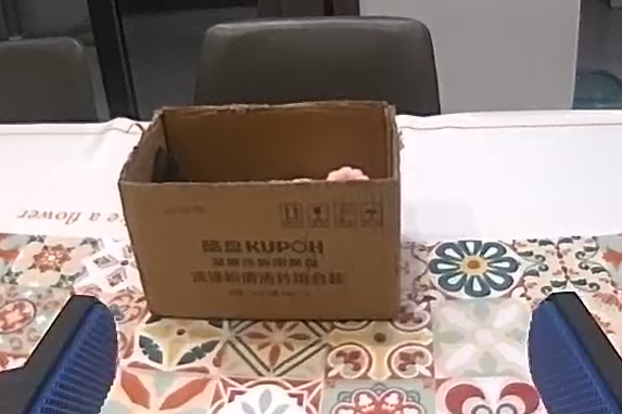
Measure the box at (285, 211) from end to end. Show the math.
True size ≈ 23.0 cm
Endpoints: (124, 211), (400, 211)
Apparent size = 400 - 124 = 276 px
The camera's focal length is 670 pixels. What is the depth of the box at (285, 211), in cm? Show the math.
Distance from the camera = focal length * true size / apparent size = 670 * 23.0 / 276 = 55.8 cm
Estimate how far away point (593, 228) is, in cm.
67.6
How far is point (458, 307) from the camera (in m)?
0.589
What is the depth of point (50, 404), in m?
0.092
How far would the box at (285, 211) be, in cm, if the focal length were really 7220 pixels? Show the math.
Distance from the camera = focal length * true size / apparent size = 7220 * 23.0 / 276 = 601.7 cm
